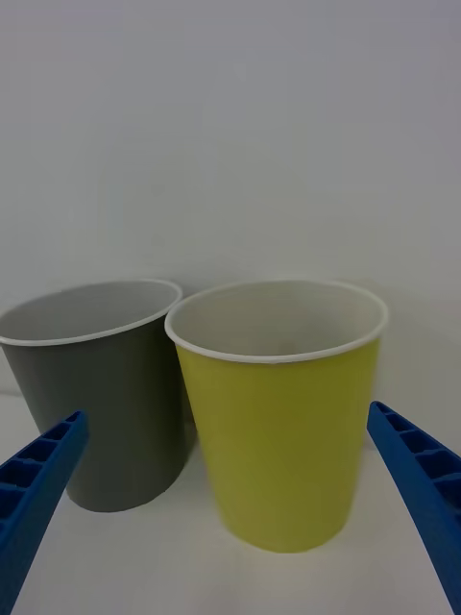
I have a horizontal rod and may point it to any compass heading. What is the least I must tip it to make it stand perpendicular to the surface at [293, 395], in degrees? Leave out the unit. 9
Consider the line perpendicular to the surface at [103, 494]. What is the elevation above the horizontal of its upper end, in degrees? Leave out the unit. 3
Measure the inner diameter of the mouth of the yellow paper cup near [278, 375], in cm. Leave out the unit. 19.1
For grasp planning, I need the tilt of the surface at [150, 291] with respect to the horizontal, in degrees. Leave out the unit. 66
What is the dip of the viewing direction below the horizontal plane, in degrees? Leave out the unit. 20
